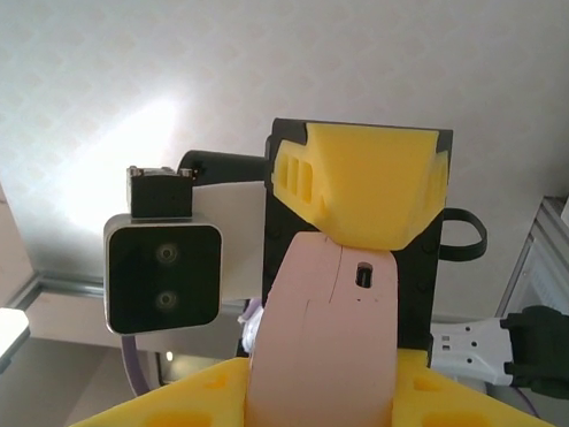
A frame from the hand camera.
What depth does the camera see pixel <229, 196> at?

Roughly 18.7 cm.

i need the depth for pixel <543, 149>

Roughly 68.2 cm.

Please compute the straight-line distance between pixel <50, 100> and pixel <508, 178>.

Roughly 73.7 cm.

What's the depth of pixel <50, 100> in this frame?

Roughly 72.5 cm.

What's the camera depth reading for pixel <269, 40>?

Roughly 64.1 cm.

Where along the depth axis is pixel <158, 12>, counting from the camera?

Roughly 63.8 cm.

Pixel <36, 91> from pixel <158, 12>, distance?

Roughly 24.0 cm.

